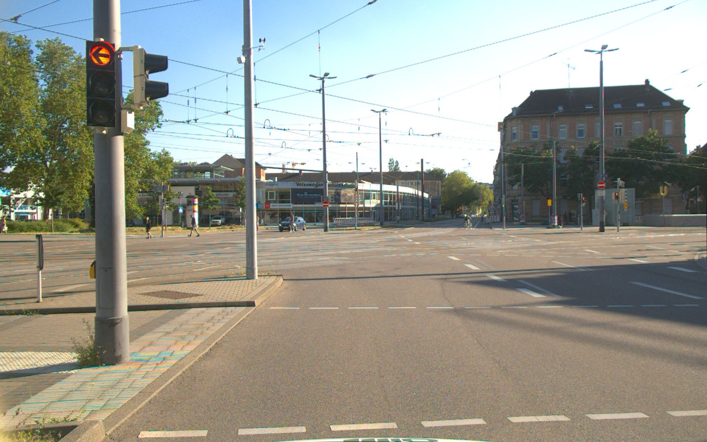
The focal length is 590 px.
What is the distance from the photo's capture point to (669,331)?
843 centimetres

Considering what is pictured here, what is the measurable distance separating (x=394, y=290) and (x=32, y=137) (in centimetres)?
5472

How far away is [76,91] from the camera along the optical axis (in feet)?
200

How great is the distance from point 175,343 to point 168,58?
10.4ft

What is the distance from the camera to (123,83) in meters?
6.22

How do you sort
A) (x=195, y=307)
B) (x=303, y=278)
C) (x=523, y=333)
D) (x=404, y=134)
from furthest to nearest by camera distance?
1. (x=404, y=134)
2. (x=303, y=278)
3. (x=195, y=307)
4. (x=523, y=333)

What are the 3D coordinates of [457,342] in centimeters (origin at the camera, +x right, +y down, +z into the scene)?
(124, 150, 748)

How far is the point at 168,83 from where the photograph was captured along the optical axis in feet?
20.1

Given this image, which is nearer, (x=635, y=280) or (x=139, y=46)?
(x=139, y=46)

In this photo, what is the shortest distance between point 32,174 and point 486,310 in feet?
202

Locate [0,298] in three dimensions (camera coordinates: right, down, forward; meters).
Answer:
(-6.99, 1.51, 11.59)

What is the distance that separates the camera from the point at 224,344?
24.0ft

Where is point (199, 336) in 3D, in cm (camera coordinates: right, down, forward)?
(-204, 144, 756)

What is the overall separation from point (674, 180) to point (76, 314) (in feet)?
271

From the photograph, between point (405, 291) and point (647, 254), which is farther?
point (647, 254)

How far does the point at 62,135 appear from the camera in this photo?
66642 millimetres

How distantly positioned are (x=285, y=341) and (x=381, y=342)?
1.21 m

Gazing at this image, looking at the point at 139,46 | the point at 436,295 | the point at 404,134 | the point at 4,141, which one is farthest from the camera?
the point at 4,141

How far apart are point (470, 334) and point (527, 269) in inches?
418

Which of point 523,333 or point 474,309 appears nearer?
point 523,333

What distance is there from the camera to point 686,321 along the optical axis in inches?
363

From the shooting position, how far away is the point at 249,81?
13530 millimetres

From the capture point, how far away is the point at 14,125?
5467cm
